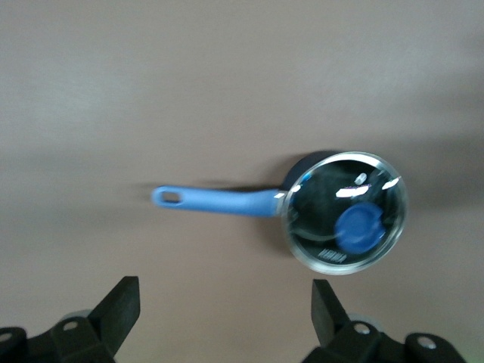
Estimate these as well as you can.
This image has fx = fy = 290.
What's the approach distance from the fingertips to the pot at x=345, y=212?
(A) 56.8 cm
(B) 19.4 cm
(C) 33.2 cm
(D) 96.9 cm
(B)
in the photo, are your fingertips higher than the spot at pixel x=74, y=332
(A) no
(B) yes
(B)
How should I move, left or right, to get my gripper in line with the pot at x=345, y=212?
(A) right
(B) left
(A)
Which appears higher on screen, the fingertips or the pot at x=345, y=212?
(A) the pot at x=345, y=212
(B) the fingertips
(A)
